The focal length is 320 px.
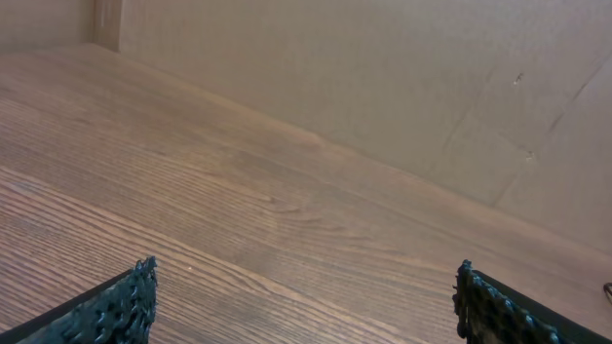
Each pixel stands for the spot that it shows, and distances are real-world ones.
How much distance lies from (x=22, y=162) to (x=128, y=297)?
34.6 cm

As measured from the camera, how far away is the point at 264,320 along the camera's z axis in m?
0.266

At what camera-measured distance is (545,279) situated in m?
0.463

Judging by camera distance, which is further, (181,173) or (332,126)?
(332,126)

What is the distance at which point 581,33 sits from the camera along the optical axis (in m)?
0.484

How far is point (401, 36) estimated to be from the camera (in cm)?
53.6

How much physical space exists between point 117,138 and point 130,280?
0.384 m

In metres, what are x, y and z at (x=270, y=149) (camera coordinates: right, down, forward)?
(-0.058, -0.037, 0.518)

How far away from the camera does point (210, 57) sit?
2.027 feet

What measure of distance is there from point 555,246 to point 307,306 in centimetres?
53.4

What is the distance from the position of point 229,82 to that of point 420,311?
1.707 ft

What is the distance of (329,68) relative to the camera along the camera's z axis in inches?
22.92

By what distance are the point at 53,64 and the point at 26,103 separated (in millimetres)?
150

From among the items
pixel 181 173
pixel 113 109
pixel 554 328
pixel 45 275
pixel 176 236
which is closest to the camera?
pixel 554 328

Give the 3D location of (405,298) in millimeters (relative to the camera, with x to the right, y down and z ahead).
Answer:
(107, 136, 339)

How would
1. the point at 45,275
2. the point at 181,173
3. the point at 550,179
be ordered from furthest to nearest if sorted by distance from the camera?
the point at 550,179 > the point at 181,173 > the point at 45,275

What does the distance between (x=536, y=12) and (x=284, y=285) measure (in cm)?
55.1

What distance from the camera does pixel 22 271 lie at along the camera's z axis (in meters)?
0.236

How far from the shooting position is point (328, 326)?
0.280 meters

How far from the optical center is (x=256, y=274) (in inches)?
11.91

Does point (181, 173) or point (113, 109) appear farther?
point (113, 109)

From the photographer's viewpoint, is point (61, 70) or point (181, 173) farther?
point (61, 70)

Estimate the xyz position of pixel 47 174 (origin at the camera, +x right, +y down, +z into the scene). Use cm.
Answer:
(-26.2, 0.3, 31.9)
